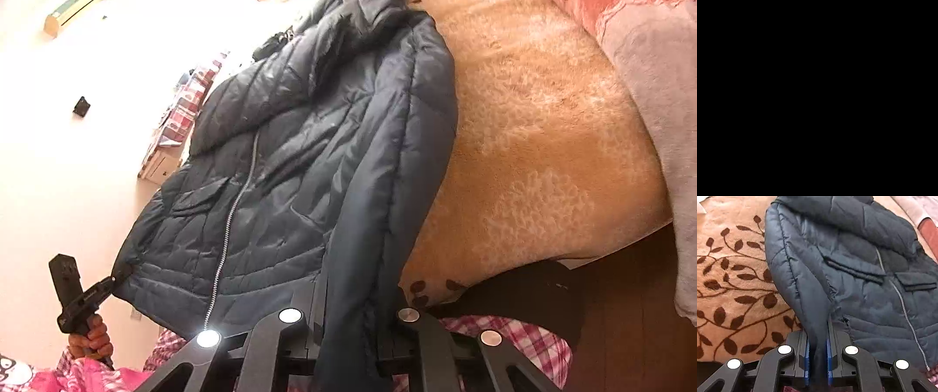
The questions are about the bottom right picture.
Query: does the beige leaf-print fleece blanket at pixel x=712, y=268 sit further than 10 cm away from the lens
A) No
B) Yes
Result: B
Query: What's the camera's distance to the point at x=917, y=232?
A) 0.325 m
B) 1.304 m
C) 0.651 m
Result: C
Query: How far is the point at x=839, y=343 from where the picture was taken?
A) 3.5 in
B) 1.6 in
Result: A
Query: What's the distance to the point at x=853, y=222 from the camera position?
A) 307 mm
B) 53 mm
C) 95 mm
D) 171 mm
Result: A
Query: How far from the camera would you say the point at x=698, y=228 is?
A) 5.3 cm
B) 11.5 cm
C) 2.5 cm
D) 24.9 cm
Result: D
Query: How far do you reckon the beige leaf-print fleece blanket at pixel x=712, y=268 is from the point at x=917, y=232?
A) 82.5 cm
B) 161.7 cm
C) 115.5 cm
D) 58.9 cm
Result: A
